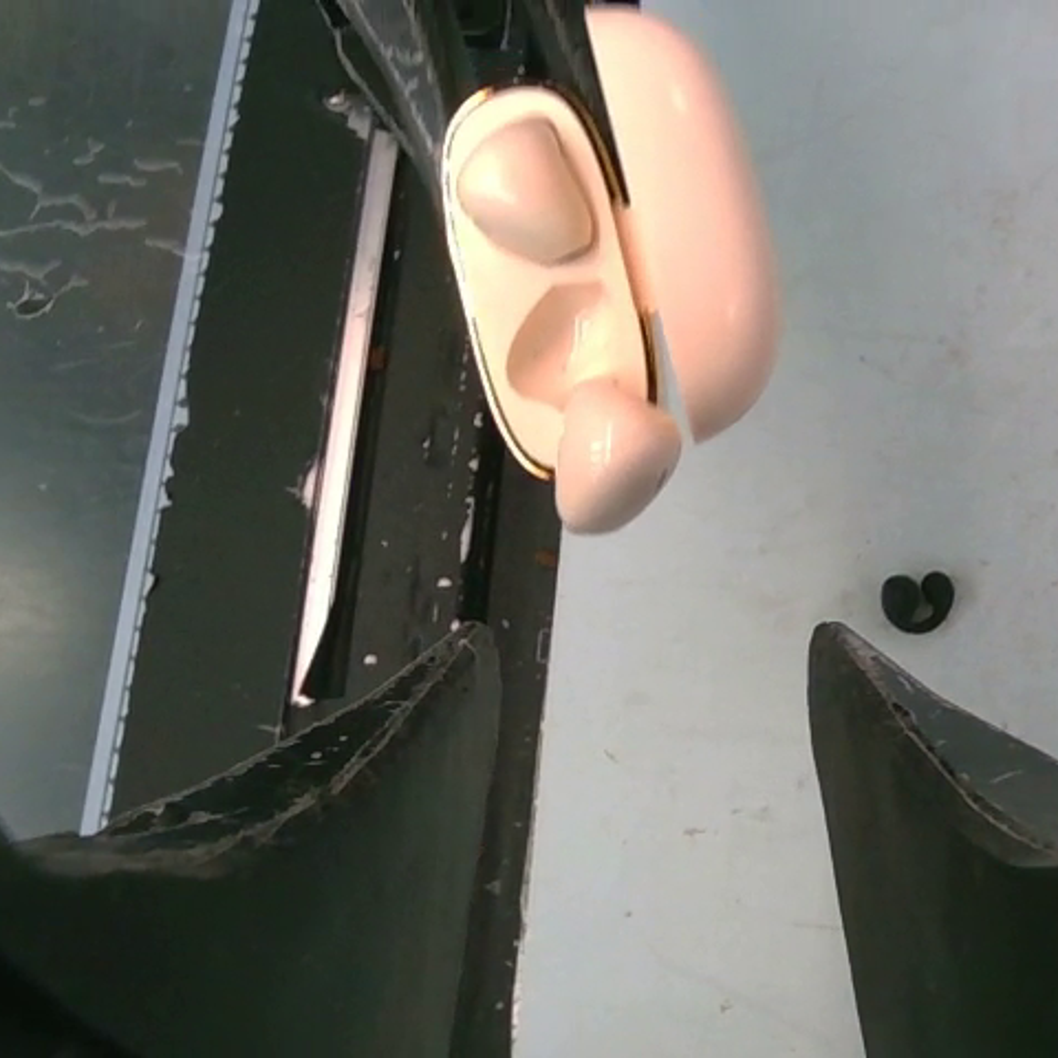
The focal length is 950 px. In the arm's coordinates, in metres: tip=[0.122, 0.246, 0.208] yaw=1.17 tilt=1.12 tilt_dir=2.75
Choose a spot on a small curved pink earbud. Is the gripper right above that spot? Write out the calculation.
Small curved pink earbud: at (616, 461)
Going straight down, the gripper lands at: (662, 708)
Error right in the picture ≈ -0.003 m
Error up in the picture ≈ 0.015 m
Picture right, in the arm's axes = (cos(yaw), sin(yaw)) = (cos(1.17), sin(1.17)) = (0.390, 0.921)
Picture up, in the arm's axes = (-sin(yaw), cos(yaw)) = (-0.921, 0.390)
Move = error right × picture right + error up × picture up = -0.003 × (0.390, 0.921) + 0.015 × (-0.921, 0.390) = (-0.015, 0.003) m
Target = tip + move = (0.122, 0.246) + (-0.015, 0.003) = (0.107, 0.249) m
Distance to move = √((-0.015)² + 0.003²) = 0.015 m
Lined up (within 0.02 m)? 0.015 < 0.02, so yes
